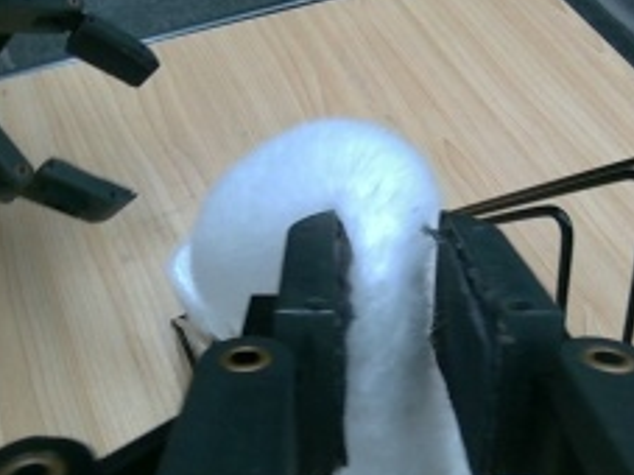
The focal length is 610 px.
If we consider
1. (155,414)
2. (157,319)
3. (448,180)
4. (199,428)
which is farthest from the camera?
(448,180)

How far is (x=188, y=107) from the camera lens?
15.94 inches

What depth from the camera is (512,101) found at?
426 millimetres

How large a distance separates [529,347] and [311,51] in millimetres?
397

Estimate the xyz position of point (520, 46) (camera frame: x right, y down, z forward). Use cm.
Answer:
(15.8, -14.8, 46.0)

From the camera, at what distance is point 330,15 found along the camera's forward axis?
462 millimetres

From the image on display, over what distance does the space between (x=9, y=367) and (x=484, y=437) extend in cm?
28.8

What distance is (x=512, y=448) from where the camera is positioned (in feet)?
0.254

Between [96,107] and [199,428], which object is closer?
[199,428]

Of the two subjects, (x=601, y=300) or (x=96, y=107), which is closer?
(x=601, y=300)

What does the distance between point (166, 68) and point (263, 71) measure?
6.7 centimetres

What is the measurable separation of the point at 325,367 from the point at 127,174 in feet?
1.062

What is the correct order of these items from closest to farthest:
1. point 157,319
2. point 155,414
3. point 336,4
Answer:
point 155,414 < point 157,319 < point 336,4

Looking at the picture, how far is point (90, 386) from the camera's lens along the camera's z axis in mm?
302

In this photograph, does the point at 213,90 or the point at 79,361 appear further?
the point at 213,90

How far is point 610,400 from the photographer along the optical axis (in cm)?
6.1

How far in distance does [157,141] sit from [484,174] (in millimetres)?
211

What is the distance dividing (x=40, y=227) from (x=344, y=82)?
21.9 cm

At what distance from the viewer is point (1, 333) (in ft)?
1.027

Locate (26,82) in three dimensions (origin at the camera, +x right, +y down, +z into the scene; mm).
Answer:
(-193, -103, 405)

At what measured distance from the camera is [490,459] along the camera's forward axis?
0.078m

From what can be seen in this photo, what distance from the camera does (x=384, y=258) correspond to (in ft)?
0.335

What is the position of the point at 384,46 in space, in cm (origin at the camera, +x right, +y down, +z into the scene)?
(5.0, -14.3, 44.8)
